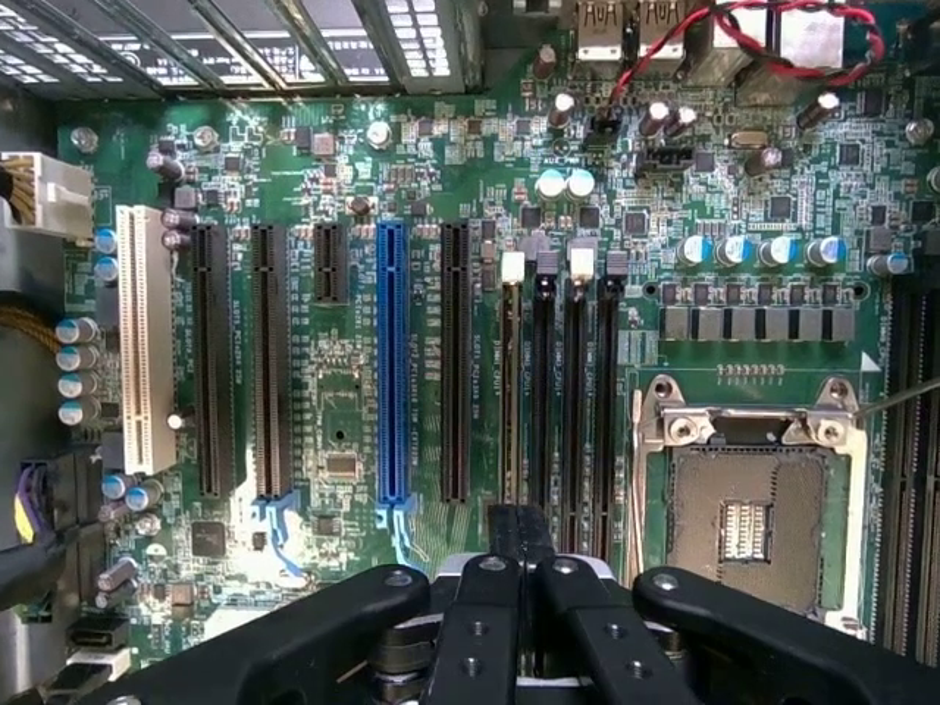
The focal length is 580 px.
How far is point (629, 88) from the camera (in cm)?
18.2
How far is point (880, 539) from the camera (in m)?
0.189
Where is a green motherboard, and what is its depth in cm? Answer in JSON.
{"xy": [354, 193], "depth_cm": 18.9}
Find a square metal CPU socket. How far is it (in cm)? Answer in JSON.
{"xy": [749, 507], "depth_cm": 18.9}
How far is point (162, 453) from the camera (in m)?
0.188
